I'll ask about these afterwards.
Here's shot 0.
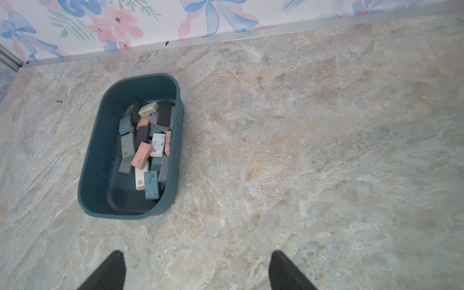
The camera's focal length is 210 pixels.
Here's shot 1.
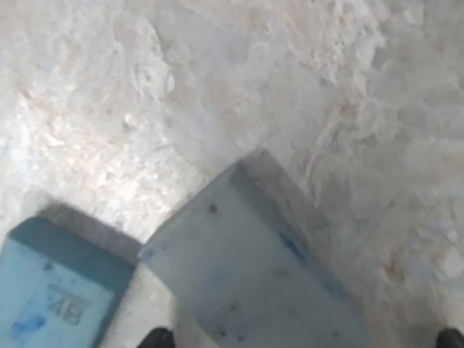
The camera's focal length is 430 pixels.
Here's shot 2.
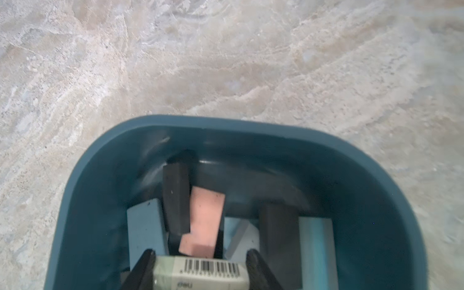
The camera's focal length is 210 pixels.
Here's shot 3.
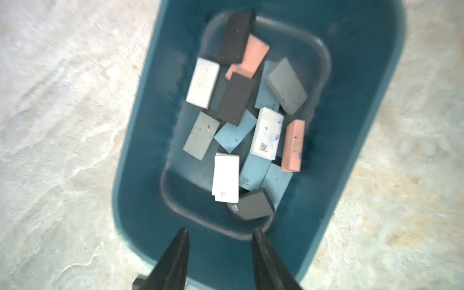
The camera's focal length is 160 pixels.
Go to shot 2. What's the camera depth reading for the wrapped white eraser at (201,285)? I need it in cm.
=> Approx. 8.5 cm.
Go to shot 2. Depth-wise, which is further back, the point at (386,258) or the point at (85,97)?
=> The point at (85,97).
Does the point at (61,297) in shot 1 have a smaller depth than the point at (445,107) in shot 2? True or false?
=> True.
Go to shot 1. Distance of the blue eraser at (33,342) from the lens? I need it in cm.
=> Approx. 10.4 cm.
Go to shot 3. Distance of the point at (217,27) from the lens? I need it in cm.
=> Approx. 16.9 cm.
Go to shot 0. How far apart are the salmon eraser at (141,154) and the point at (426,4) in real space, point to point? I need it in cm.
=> Approx. 58.6 cm.
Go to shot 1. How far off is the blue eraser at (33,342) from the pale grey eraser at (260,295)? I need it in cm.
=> Approx. 4.9 cm.
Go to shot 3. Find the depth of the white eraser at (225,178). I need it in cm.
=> Approx. 16.4 cm.
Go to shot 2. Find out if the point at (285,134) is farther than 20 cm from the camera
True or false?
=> False.
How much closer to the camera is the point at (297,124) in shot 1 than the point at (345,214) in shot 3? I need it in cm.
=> 9.0 cm.
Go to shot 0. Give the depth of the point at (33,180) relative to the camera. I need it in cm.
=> Approx. 39.5 cm.
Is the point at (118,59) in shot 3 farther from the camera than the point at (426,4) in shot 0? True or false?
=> False.
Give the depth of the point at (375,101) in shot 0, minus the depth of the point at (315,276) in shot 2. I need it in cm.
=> 23.9 cm.
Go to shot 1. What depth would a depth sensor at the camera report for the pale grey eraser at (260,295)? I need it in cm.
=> Approx. 9.1 cm.
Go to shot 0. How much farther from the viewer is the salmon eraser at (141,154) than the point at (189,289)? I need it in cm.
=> Approx. 5.2 cm.
